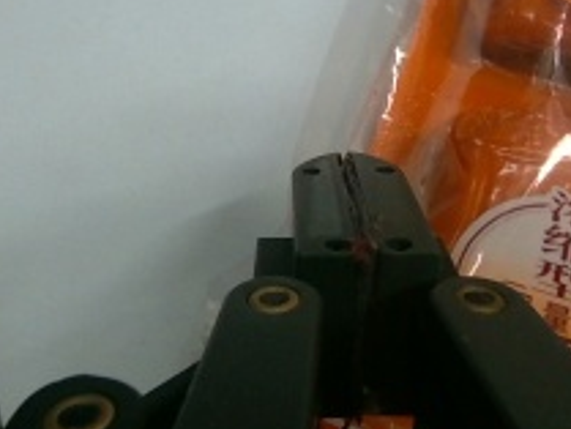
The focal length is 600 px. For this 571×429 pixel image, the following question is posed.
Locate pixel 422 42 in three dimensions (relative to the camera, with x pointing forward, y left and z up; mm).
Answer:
(126, -29, 37)

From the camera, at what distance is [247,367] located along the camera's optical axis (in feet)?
0.181

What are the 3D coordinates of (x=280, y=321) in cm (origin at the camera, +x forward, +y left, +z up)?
(6.2, 0.1, -1.1)

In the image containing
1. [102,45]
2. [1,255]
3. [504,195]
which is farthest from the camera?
[102,45]

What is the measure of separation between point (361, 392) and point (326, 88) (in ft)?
0.262

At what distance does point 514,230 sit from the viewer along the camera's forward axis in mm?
95

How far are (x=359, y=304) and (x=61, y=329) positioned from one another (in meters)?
0.067

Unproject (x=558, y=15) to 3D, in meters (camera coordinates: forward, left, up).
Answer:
(0.117, -0.055, 0.040)

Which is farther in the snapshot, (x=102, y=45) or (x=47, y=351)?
(x=102, y=45)

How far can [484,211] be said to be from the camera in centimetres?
9.6

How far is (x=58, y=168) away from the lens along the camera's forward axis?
0.127 m

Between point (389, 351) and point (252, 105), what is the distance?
7.7cm

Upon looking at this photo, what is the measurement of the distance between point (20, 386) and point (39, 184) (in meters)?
0.041

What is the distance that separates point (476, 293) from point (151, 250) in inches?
2.77

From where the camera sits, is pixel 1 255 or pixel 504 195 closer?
pixel 504 195

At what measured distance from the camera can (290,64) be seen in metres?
0.138

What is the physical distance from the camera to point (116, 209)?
122 millimetres

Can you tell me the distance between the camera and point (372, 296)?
2.78 inches

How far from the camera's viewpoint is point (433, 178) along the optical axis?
0.103 m

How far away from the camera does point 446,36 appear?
0.125 meters

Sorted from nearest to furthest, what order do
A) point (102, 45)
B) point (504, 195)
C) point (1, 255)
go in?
point (504, 195) < point (1, 255) < point (102, 45)

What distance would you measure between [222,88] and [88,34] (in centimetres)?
3.7

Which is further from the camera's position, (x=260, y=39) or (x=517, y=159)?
(x=260, y=39)
